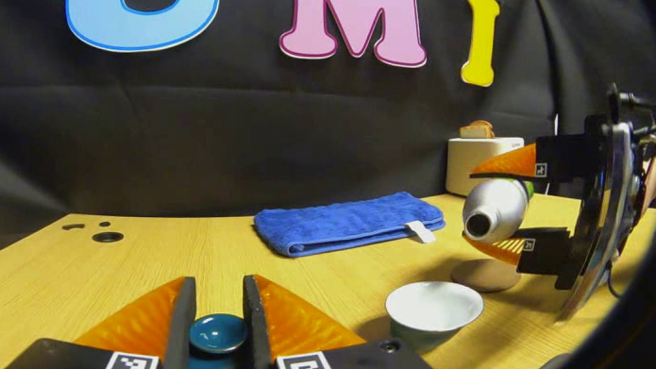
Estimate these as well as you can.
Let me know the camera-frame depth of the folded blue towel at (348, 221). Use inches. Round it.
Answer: Roughly 21 in
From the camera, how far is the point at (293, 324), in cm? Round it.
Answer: Roughly 10 cm
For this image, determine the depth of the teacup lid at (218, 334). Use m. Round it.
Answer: Roughly 0.10 m
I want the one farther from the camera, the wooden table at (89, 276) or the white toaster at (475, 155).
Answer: The white toaster
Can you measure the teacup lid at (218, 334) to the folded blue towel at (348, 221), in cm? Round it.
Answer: Roughly 44 cm
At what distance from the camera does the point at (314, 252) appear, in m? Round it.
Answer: Roughly 0.45 m
